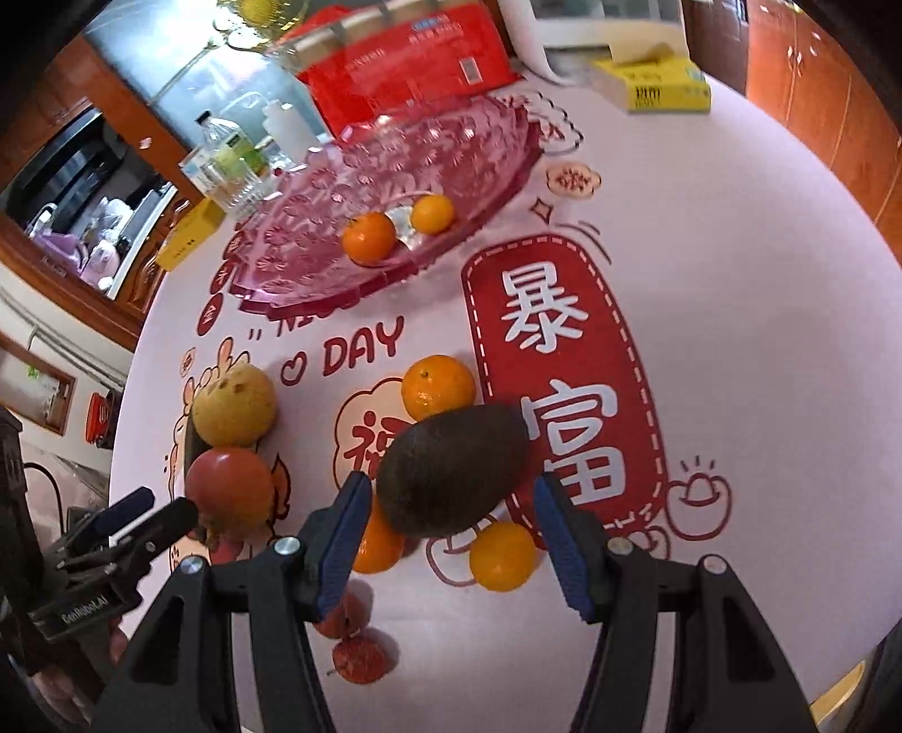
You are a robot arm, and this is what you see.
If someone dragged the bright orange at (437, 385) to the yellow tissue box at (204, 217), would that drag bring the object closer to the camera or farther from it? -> farther
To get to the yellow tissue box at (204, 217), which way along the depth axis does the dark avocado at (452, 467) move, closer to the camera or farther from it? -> farther
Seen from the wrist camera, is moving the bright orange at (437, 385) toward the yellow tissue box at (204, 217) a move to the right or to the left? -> left
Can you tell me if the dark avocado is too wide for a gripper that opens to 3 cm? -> Yep.
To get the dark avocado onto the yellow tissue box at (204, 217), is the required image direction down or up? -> up
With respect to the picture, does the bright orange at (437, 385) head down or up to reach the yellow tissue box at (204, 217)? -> up
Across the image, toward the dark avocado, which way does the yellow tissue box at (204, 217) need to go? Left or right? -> right
